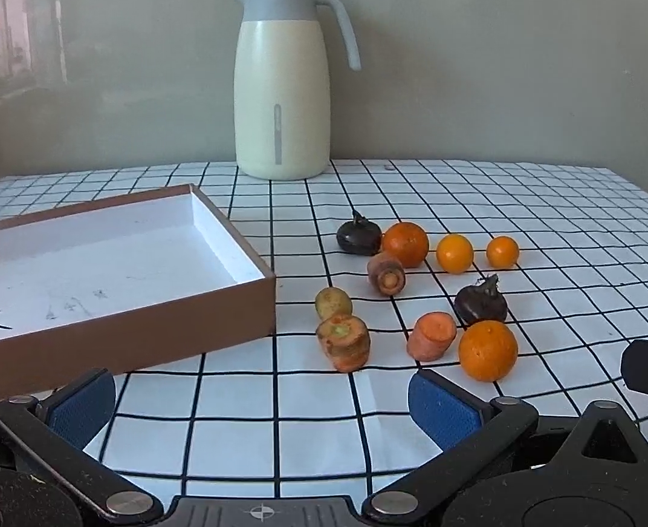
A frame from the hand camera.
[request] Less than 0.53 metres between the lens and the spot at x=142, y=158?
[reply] No
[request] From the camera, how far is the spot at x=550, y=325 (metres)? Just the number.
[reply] 0.330
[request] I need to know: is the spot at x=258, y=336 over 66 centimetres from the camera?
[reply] No
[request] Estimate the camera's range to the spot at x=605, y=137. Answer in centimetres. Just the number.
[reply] 75.2
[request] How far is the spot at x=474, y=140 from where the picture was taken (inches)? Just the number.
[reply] 28.7
